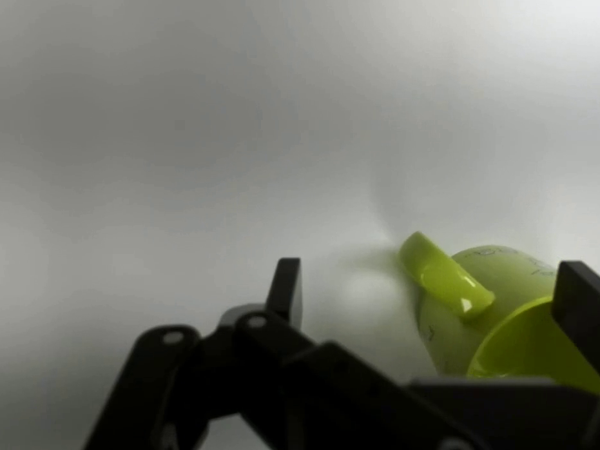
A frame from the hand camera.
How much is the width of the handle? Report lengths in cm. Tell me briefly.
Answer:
1.9 cm wide.
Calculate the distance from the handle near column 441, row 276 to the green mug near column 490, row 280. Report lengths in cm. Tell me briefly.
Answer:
It's about 2.8 cm.
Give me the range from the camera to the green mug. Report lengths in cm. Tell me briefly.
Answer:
That's 22.5 cm.
